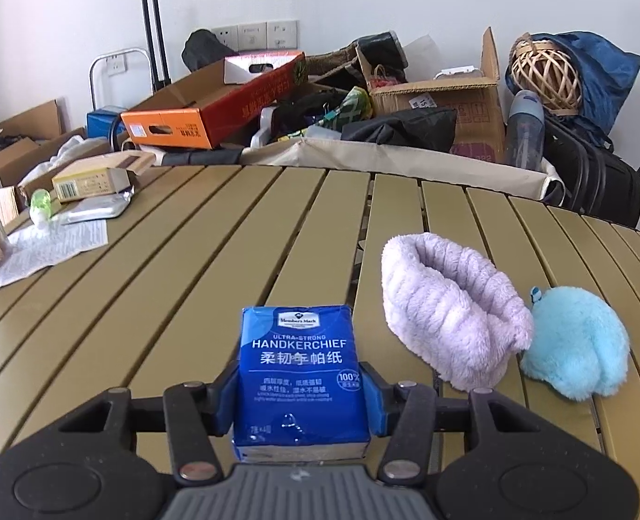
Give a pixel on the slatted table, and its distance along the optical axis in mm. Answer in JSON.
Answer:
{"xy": [192, 271], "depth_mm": 272}

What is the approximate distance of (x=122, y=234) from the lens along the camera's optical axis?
0.328m

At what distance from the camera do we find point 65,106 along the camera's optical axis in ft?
3.332

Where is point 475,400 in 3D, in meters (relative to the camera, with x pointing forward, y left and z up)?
(0.083, -0.043, -0.038)

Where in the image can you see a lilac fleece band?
(448,304)

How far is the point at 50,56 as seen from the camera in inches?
34.95

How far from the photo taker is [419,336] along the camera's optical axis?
185 millimetres

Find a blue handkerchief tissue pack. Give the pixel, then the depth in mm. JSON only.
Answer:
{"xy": [302, 373], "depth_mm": 132}

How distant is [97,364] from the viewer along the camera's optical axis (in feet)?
0.618

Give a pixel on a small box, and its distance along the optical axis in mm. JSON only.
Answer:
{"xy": [90, 185], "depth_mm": 401}

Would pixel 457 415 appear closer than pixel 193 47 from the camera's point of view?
Yes

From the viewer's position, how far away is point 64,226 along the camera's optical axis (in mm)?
352

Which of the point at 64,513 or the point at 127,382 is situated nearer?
the point at 64,513

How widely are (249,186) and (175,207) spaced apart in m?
0.093

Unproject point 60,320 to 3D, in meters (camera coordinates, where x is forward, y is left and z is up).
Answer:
(0.219, 0.208, -0.045)

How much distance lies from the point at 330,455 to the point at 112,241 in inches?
12.34

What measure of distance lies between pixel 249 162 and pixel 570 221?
1.527ft

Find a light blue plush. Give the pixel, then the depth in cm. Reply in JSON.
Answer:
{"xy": [576, 341], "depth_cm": 16.5}

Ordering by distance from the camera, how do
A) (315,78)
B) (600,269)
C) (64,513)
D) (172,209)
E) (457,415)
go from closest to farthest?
1. (64,513)
2. (457,415)
3. (600,269)
4. (172,209)
5. (315,78)

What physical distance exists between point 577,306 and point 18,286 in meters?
0.483

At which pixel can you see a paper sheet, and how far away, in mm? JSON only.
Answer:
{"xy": [38, 252], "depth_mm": 300}

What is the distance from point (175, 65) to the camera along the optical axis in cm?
91.2

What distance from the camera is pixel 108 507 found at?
39 mm
